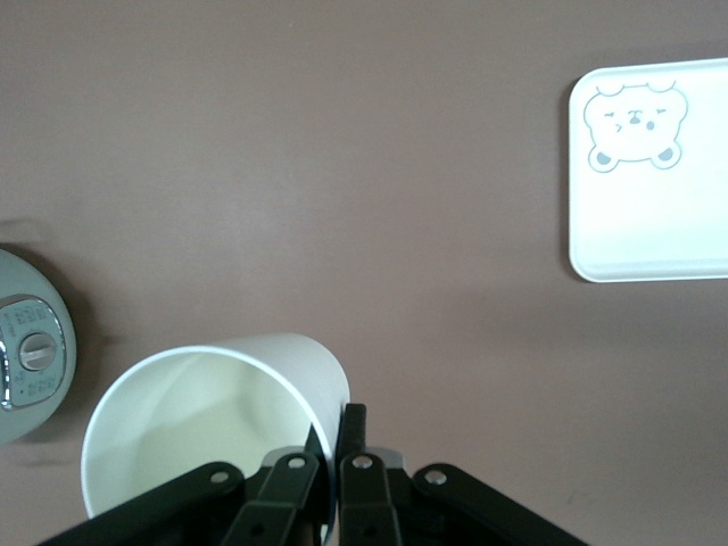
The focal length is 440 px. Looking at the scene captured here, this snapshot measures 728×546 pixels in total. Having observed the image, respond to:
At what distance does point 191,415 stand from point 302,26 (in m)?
0.452

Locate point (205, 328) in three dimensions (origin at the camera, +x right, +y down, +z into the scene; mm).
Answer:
(-199, 62, 539)

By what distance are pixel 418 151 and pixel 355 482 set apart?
428 mm

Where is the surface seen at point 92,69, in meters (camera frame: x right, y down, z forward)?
(-0.325, -0.246, 0.516)

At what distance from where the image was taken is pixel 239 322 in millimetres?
533

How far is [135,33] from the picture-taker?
0.506 metres

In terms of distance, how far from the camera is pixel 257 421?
0.207 meters

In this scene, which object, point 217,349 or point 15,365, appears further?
point 15,365

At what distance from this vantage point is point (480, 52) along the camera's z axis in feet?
1.537

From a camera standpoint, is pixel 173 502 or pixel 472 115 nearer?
pixel 173 502

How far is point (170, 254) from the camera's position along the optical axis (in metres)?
0.533

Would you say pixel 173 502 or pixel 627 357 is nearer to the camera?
pixel 173 502

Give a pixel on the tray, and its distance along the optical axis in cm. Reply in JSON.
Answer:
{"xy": [648, 243], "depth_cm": 46.9}

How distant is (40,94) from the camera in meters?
0.527

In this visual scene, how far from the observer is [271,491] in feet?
0.337

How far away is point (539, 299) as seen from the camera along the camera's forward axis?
49.2 centimetres

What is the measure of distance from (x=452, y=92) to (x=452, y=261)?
0.183 metres

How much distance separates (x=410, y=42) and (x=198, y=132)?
0.260 m
